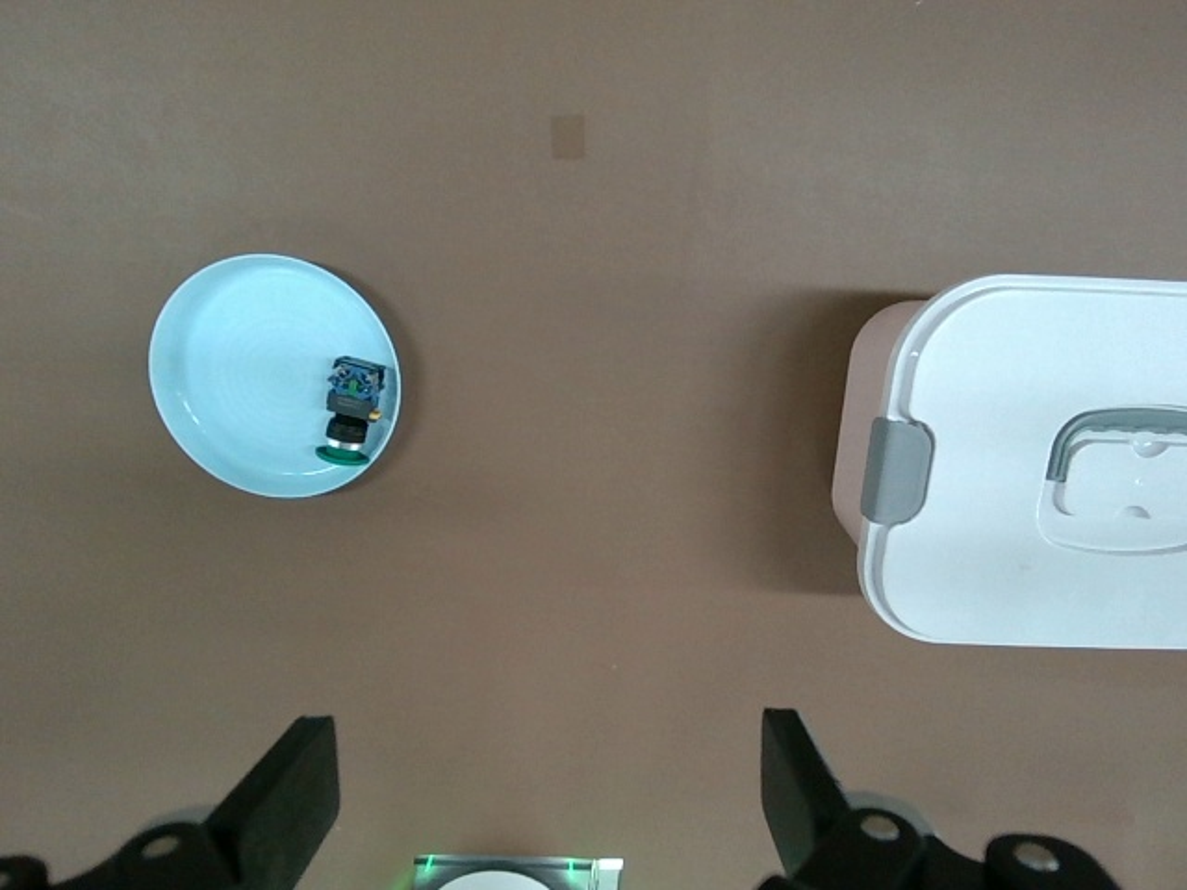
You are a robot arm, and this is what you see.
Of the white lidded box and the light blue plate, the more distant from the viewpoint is the light blue plate.
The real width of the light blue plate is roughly 18.7 centimeters.
